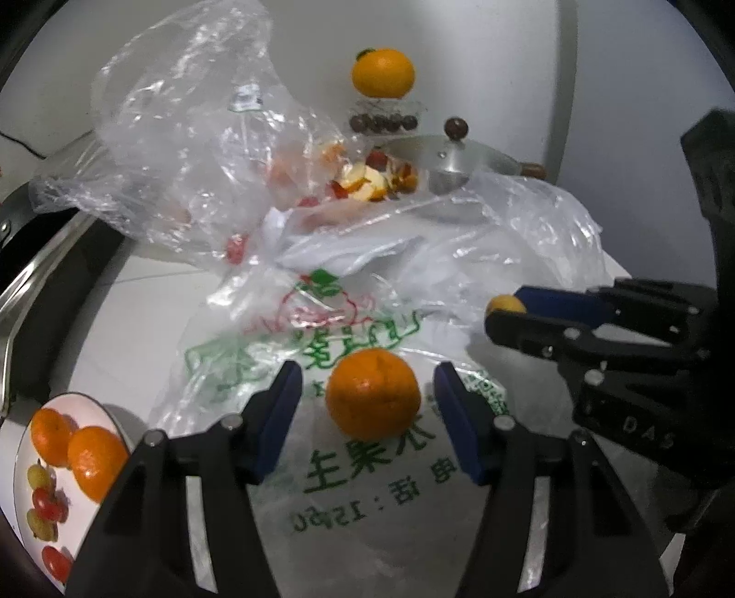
I need to know which of the small yellow fruit at 504,301 and the printed plastic bag at 200,142 is farther from the camera.
The printed plastic bag
For a two-finger grasp, how wide is the tangerine at 373,395?
Roughly 0.043 m
Find the distance between the tangerine at 373,395 and the camera.
Roughly 0.115 m
